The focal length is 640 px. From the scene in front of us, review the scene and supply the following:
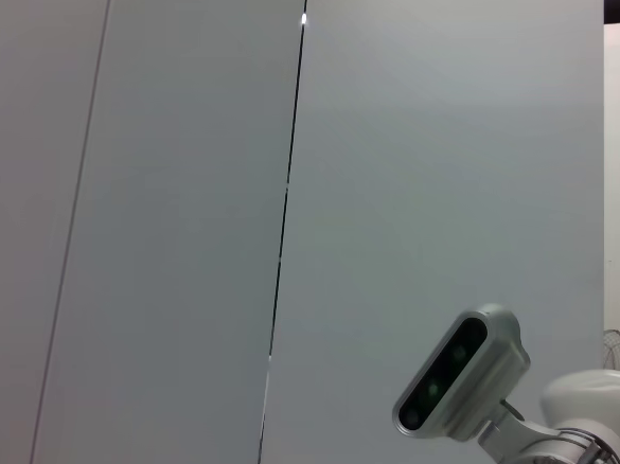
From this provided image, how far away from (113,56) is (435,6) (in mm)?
506

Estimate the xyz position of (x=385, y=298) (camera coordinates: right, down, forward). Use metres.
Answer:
(0.095, 0.084, 0.814)

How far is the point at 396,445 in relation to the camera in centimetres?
76.9

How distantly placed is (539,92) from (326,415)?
0.48m

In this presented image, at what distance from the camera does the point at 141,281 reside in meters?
0.58

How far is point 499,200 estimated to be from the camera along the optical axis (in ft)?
2.62

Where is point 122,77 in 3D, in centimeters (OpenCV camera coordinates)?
(-16.2, -13.4, 56.3)

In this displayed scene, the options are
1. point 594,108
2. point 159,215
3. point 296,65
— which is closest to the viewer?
point 159,215

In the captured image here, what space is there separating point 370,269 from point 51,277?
439mm

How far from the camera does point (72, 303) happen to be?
0.50 m

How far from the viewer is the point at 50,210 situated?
18.94 inches

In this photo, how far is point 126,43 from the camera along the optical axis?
56.9 centimetres

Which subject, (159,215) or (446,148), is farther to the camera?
(446,148)

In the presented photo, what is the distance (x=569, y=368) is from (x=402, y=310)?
198 millimetres

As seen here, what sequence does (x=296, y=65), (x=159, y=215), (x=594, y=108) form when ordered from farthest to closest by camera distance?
(x=296, y=65) → (x=594, y=108) → (x=159, y=215)

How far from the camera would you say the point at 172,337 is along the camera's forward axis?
2.059ft

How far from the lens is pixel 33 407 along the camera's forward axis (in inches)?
18.29

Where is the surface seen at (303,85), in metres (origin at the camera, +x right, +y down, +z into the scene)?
(-0.009, -0.210, 0.926)

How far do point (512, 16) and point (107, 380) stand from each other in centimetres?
67.5

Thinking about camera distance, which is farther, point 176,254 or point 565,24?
point 565,24

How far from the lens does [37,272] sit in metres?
0.47

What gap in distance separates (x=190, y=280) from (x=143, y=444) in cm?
16.2

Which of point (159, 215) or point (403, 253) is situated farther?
point (403, 253)
